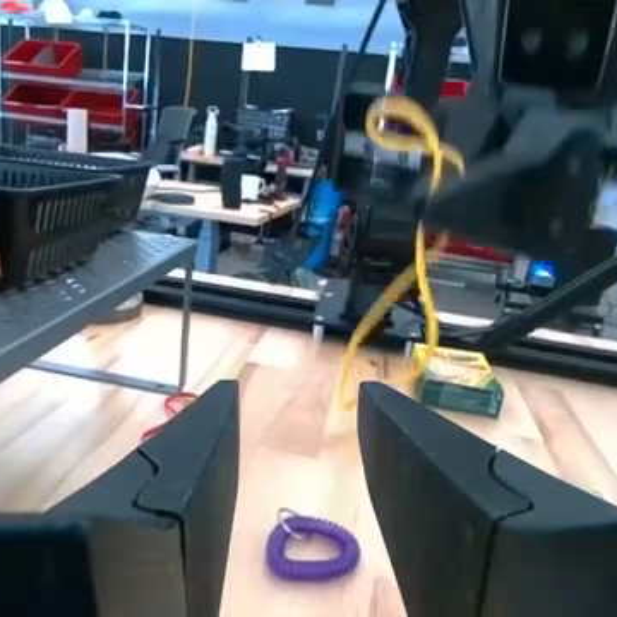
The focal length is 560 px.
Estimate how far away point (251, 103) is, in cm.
375.1
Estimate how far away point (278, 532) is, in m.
0.324
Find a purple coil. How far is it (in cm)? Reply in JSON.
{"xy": [321, 571], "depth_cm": 30.0}
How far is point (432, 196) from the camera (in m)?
0.194
